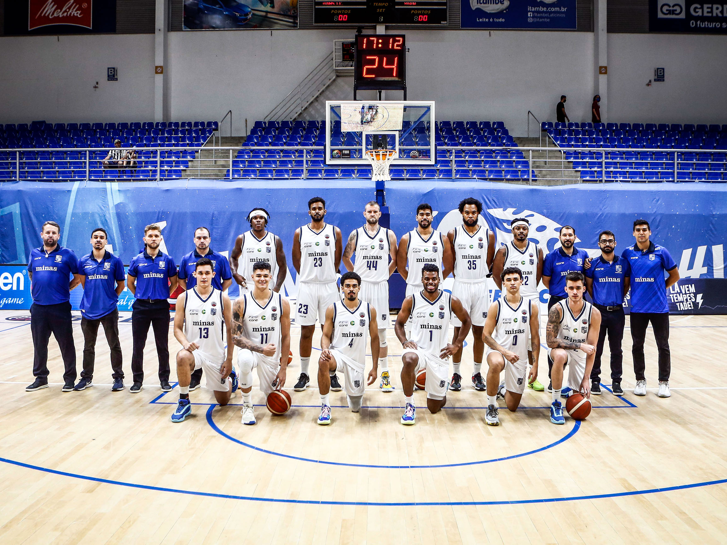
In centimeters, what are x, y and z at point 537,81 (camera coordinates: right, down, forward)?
(649, -714, 2123)

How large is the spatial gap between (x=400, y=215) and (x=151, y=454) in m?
9.67

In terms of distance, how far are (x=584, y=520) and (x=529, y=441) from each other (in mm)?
1506

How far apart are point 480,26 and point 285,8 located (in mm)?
7271

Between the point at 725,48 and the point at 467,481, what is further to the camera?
the point at 725,48

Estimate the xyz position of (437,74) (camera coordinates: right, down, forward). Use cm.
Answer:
(277, -738, 2112)

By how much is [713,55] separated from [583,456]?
73.5 feet

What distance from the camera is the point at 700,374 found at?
7.82 metres

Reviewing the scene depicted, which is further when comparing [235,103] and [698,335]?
[235,103]

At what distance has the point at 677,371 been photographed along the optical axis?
7.95 meters

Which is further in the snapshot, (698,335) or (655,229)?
(655,229)

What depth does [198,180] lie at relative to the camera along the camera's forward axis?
14.2 metres

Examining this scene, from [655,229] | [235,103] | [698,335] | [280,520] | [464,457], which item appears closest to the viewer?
[280,520]

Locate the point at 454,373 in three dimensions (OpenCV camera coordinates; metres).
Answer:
(1.13, 1.25, 7.01)

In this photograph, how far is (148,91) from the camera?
21382mm

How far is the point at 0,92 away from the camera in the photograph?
21591 mm

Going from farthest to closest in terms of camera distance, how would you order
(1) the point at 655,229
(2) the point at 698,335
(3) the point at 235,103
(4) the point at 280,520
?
1. (3) the point at 235,103
2. (1) the point at 655,229
3. (2) the point at 698,335
4. (4) the point at 280,520

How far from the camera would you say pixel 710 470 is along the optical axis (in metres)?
4.65

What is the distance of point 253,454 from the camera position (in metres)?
4.89

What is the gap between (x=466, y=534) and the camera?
3.61 metres

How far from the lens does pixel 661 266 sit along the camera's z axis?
265 inches

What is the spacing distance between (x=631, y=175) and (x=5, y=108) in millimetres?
22530

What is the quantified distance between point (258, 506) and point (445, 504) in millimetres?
1323
